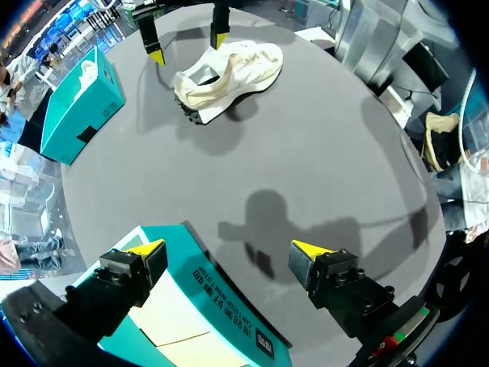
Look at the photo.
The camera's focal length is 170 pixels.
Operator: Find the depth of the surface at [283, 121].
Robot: Roughly 0.337 m
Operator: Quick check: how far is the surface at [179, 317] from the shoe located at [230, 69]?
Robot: Roughly 0.501 m
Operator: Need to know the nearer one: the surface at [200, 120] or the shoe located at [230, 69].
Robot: The shoe located at [230, 69]
